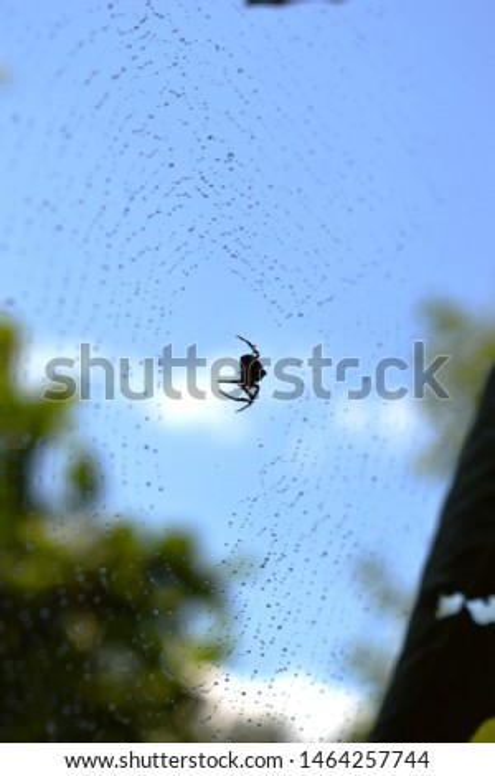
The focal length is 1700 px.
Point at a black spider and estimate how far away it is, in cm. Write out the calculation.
Pixel: (246, 377)
Edge pixels: (240, 411), (251, 342)
Size in pixels = √((251 - 240)² + (411 - 342)²) = 70 px
Actual size ≈ 2.2 cm
Distance = focal length × actual size / size in pixels = 1700 × 2.2 / 70 = 53.4 cm
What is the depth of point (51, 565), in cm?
55.2
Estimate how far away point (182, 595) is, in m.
0.59
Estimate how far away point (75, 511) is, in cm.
52.8
